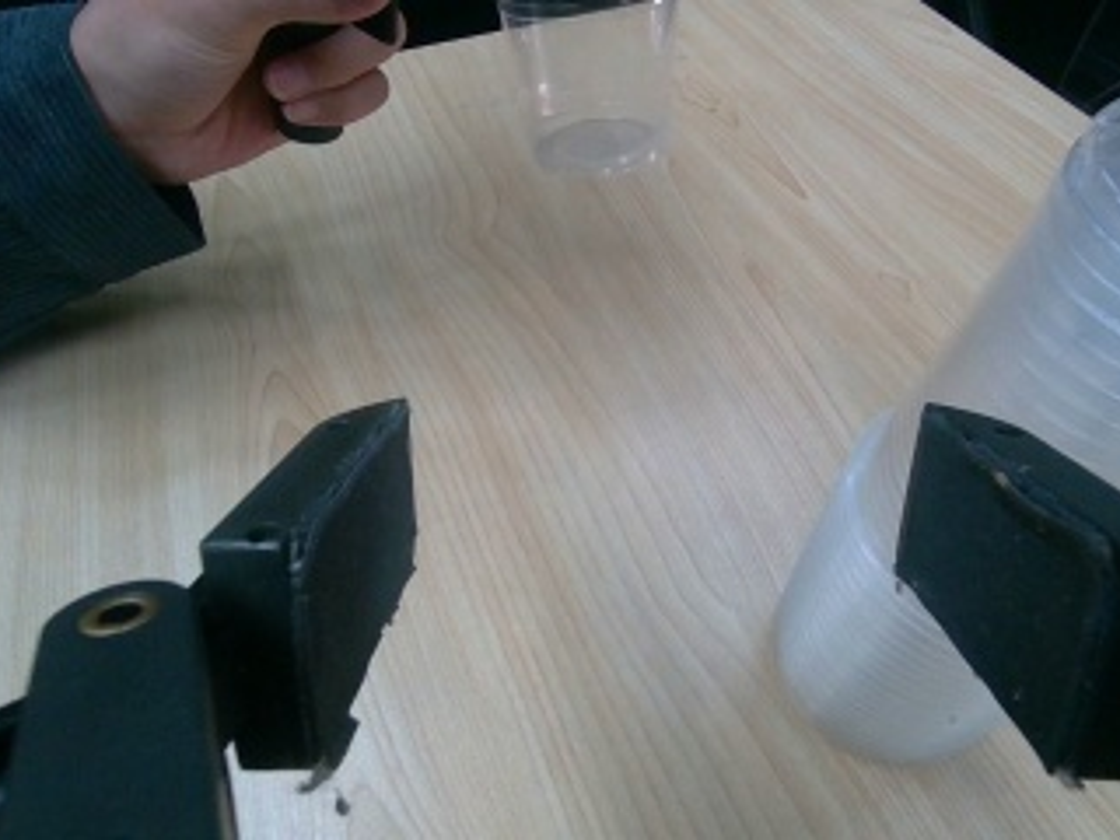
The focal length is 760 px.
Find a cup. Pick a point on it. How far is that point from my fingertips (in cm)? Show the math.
Where the fingertips would meet: at (643, 463), depth ≈ 11.2 cm
Cup: at (593, 43), depth ≈ 22.9 cm
Ahead = object depth - fingertip depth = 22.9 - 11.2 = 11.7 cm
Right of the fingertips ≈ -0.6 cm
Down from the fingertips ≈ -12.0 cm
Total distance = sqrt(ahead^2 + right^2 + down^2) = sqrt(11.7^2 + (-0.6)^2 + (-12.0)^2) = 16.8 cm
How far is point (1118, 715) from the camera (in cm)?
7.1
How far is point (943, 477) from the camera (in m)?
0.092
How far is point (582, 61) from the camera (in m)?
0.233
